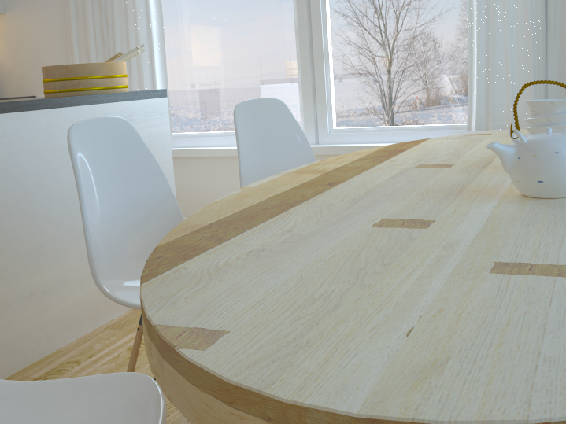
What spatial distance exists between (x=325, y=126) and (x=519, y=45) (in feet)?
4.01

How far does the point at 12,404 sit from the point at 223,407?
0.72m

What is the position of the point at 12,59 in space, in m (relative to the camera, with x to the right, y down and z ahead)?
(-1.95, -1.11, 4.99)

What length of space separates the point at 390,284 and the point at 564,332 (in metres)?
0.22

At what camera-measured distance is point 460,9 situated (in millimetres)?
3742

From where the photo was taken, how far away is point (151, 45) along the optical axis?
4.39 meters

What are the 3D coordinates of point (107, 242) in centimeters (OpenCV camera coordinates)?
(-44, 8, 175)

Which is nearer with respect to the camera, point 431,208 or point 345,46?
point 431,208

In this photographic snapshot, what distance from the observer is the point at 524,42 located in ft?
11.3

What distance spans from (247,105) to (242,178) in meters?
0.29

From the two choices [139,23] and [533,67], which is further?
[139,23]

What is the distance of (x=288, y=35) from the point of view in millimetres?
4183

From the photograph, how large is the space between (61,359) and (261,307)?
2039 mm

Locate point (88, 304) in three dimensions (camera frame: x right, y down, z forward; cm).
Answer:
(-78, 37, 285)

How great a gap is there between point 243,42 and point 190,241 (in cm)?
339

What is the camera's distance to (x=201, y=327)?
2.38 feet

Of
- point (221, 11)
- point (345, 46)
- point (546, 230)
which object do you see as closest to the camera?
point (546, 230)

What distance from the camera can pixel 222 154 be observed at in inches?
172

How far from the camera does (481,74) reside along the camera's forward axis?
11.8 ft

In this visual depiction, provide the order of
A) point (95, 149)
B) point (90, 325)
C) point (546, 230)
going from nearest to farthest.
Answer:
point (546, 230), point (95, 149), point (90, 325)

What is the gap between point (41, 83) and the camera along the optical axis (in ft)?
16.2

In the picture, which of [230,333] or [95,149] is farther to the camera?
[95,149]

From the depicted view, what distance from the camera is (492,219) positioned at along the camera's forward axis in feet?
3.67
